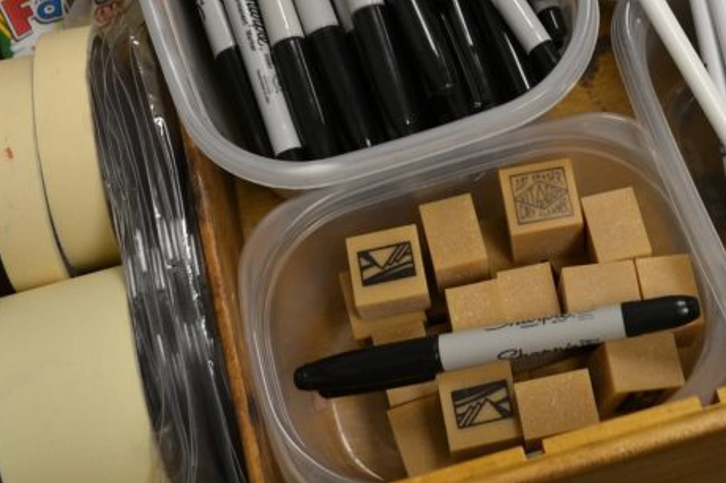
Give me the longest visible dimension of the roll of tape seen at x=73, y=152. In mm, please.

80 mm or so.

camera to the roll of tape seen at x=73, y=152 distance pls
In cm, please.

That's 61.6 cm.

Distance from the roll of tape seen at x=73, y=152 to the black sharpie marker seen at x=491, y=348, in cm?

About 15.3 cm apart.

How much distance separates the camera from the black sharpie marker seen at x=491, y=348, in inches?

It's roughly 23.4 in from the lens.

